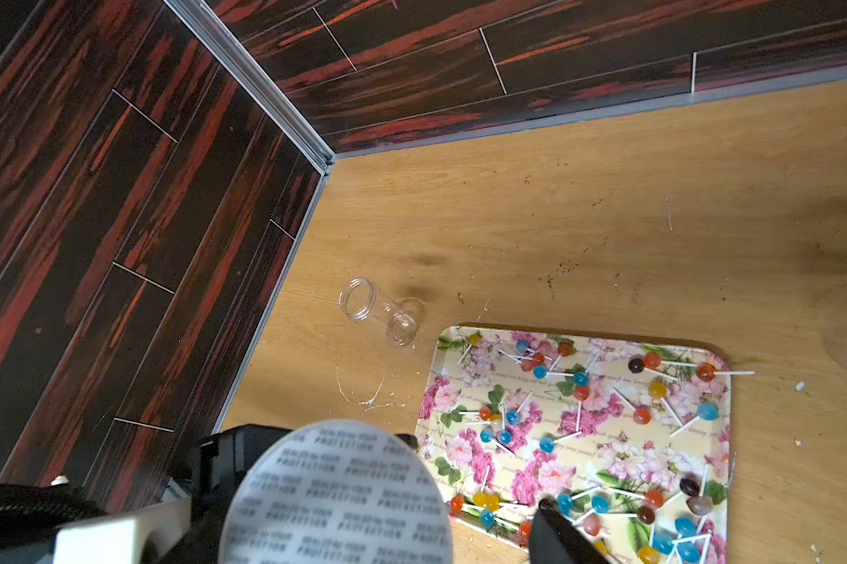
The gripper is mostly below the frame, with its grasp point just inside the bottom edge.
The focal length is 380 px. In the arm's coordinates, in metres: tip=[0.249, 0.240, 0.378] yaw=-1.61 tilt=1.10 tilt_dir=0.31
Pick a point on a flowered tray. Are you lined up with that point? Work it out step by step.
Flowered tray: pixel (623, 455)
Spot straight below the gripper: (592, 554)
Gap right in the image ≈ 0.048 m
Gap up in the image ≈ 0.078 m
Image right, in the arm's axes = (cos(yaw), sin(yaw)) = (cos(-1.61), sin(-1.61)) = (-0.039, -0.999)
Image up, in the arm's axes = (-sin(yaw), cos(yaw)) = (0.999, -0.039)
Move = gap right × image right + gap up × image up = 0.048 × (-0.039, -0.999) + 0.078 × (0.999, -0.039) = (0.076, -0.051) m
Target = tip + move = (0.249, 0.240) + (0.076, -0.051) = (0.325, 0.189) m
Length of the move = √(0.076² + (-0.051)²) = 0.092 m
Lined up (within 0.02 m)? 0.092 ≥ 0.02, so no
